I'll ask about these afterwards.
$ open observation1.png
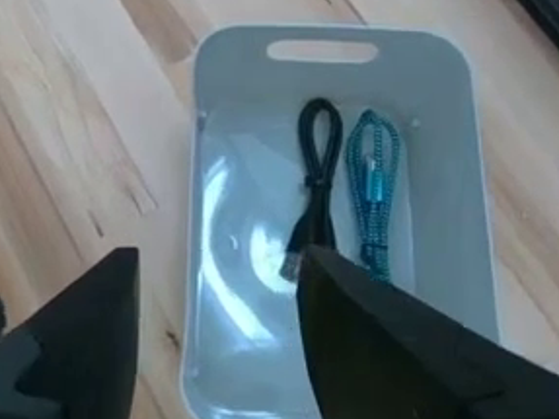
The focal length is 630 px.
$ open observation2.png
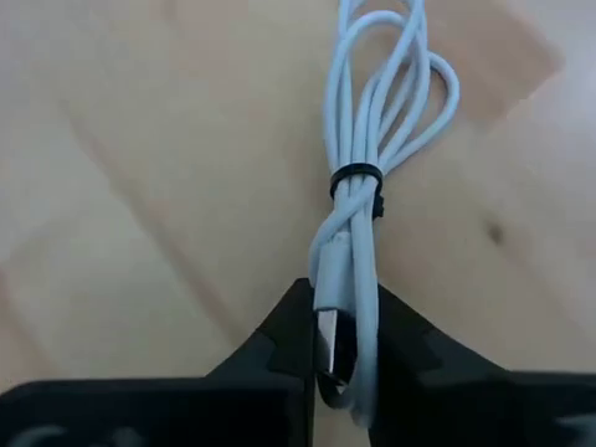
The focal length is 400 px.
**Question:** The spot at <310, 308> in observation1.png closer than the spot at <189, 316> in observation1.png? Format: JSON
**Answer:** {"result": true}

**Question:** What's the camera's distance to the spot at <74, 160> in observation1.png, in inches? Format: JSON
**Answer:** {"result_in": 14.4}

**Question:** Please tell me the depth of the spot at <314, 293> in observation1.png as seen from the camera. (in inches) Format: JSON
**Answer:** {"result_in": 3.9}

